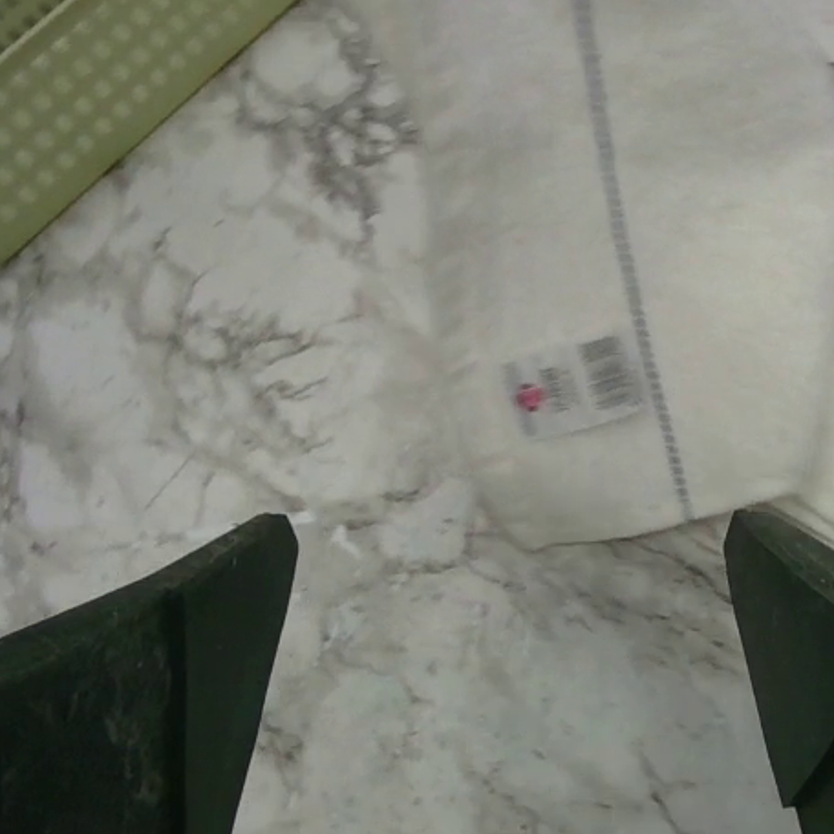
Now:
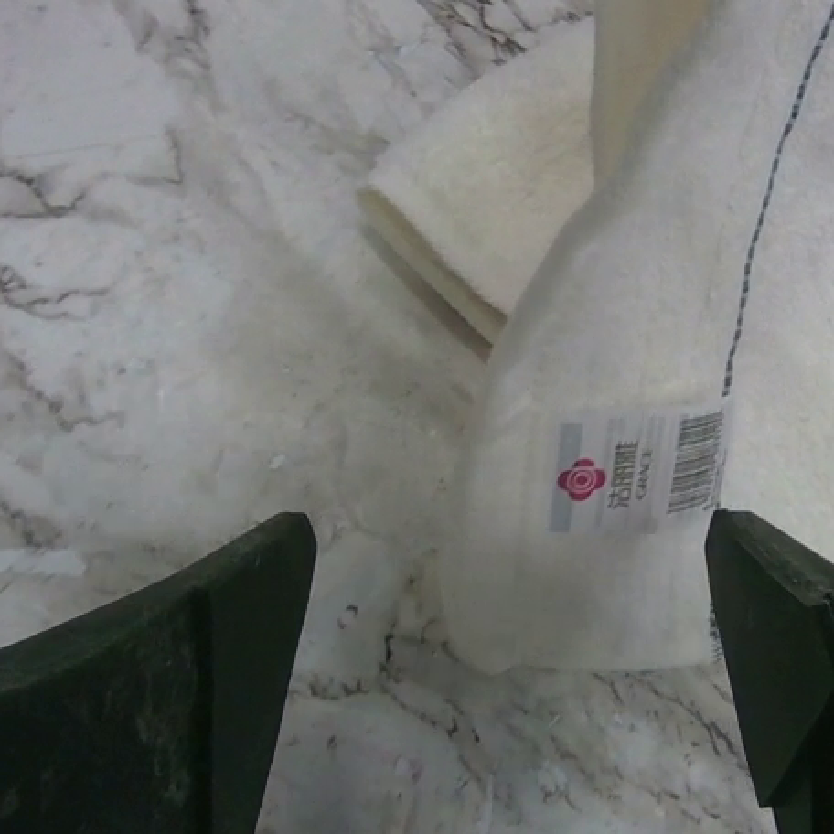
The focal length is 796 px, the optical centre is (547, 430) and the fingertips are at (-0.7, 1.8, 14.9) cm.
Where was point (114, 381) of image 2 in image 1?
[328, 423]
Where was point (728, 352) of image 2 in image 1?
[631, 302]
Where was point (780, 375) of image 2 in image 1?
[682, 309]
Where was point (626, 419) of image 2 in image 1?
[543, 353]
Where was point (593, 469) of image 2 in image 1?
[534, 389]
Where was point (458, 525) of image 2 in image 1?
[460, 440]
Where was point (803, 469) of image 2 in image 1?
[721, 368]
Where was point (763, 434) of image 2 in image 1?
[680, 352]
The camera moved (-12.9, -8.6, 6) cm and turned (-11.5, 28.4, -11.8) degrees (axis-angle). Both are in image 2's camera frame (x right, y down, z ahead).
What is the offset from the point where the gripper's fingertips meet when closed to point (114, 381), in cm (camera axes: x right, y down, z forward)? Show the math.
Match in image 1: (328, 423)
Lens distortion: small
Without the rotation = (328, 423) rotated by (11.5, -28.4, 11.8) degrees = (-203, 114)
Shift in x = -203 - 114 = -317 px
Pixels from centre = -203 - 547 = -750 px
Depth = (focal length * move right - pixels from centre * move ahead) / shift = (796 * (-12.9) - (-750) * 6) / (-317) = (-10268.4 - (-4500)) / (-317) = -5768.4 / (-317) = 18.2 cm
Right of the camera = (x - centre x) * depth / focal length = (114 - 547) * 18.2 / 796 = -9.9 cm
Down from the camera = (y - centre y) * depth / focal length = (381 - 430) * 18.2 / 796 = -1.1 cm
From the fingertips = (right, down, depth) - fingertips = (-9.9, -1.1, 18.2) - (-0.7, 1.8, 14.9) = (-9.2, -2.9, 3.3) cm
Between the fingers? no
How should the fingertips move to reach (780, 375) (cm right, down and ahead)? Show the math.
Match in image 1: (682, 309)
Lens distortion: small
Without the rotation = (682, 309) rotated by (11.5, -28.4, 11.8) degrees = (317, 119)
Shift in x = 317 - 780 = -463 px
Pixels from centre = 317 - 547 = -230 px
Depth = (focal length * move right - pixels from centre * move ahead) / shift = (796 * (-12.9) - (-230) * 6) / (-463) = (-10268.4 - (-1380)) / (-463) = -8888.4 / (-463) = 19.2 cm
Right of the camera = (x - centre x) * depth / focal length = (780 - 547) * 19.2 / 796 = 5.6 cm
Down from the camera = (y - centre y) * depth / focal length = (375 - 430) * 19.2 / 796 = -1.3 cm
From the fingertips = (right, down, depth) - fingertips = (5.6, -1.3, 19.2) - (-0.7, 1.8, 14.9) = (6.3, -3.1, 4.3) cm
Between the fingers? no
